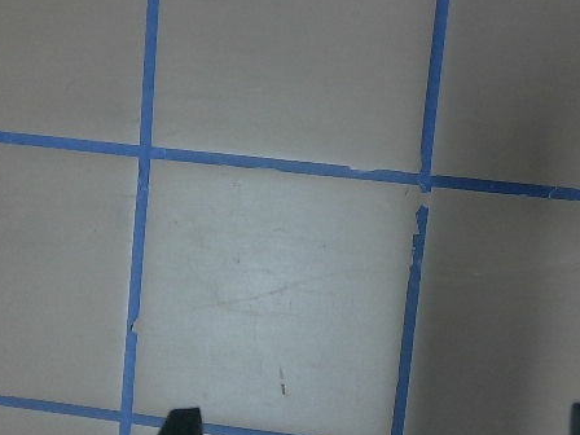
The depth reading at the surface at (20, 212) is 21 in.
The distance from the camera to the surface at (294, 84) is 19 in.
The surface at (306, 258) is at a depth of 20 in.
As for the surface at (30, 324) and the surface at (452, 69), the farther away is the surface at (30, 324).
